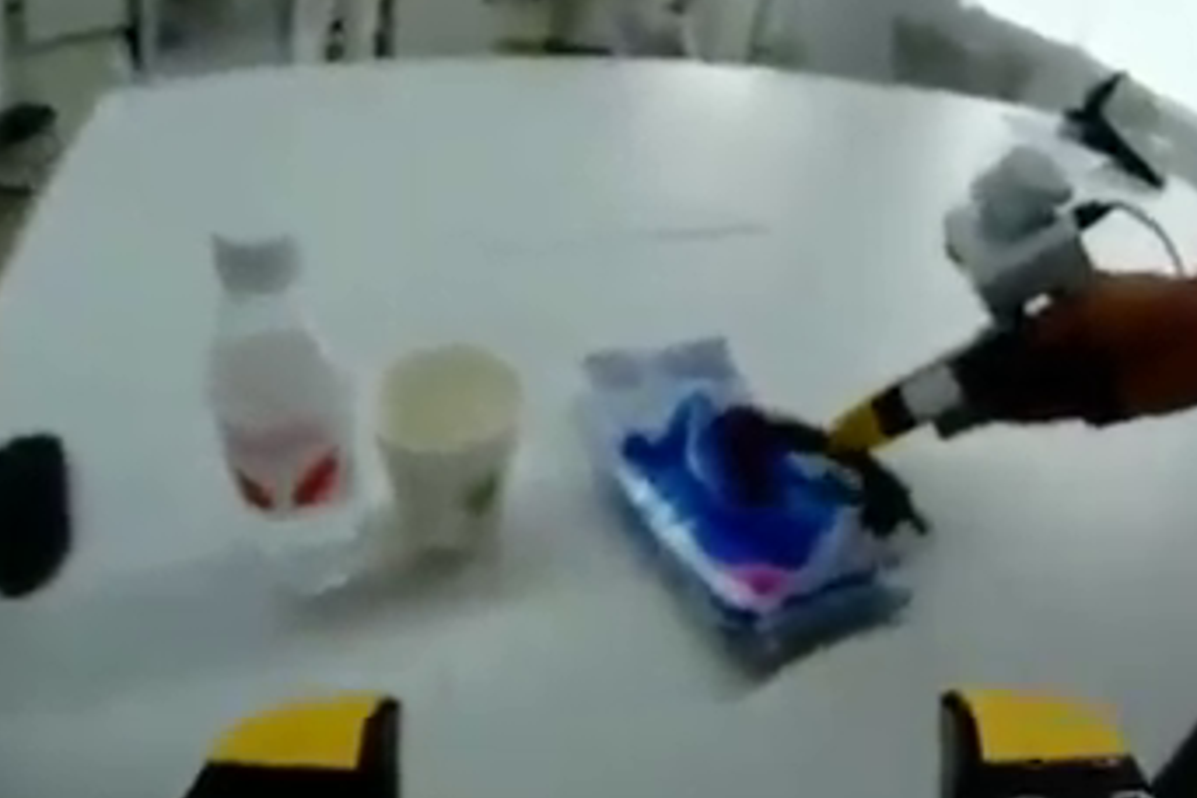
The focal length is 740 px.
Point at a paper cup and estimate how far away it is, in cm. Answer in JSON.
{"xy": [449, 418], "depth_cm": 31.6}
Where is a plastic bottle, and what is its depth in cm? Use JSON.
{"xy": [278, 390], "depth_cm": 23.6}
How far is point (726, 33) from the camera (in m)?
3.307
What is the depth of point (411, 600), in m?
0.318
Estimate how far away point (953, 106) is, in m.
1.470
